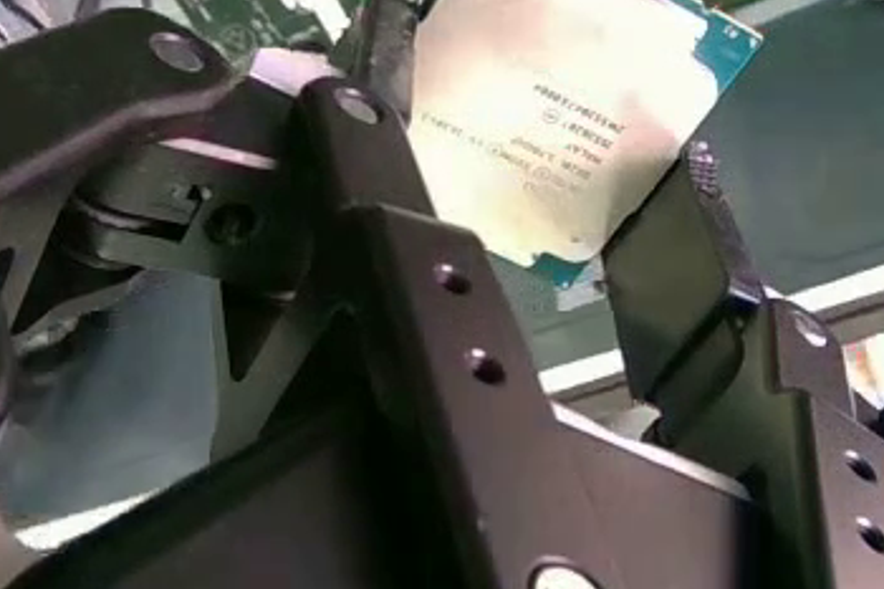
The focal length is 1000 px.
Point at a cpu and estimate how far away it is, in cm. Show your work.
Position in the image: (579, 102)
Edges: (417, 23), (667, 166)
Size in pixels = sqrt((667 - 417)^2 + (166 - 23)^2) = 288 px
Real size: about 4.3 cm
Depth = focal length * real size / size in pixels = 1000 * 4.3 / 288 = 14.9 cm
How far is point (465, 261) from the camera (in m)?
0.090
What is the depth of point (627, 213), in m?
0.154
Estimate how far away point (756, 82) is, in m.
0.309
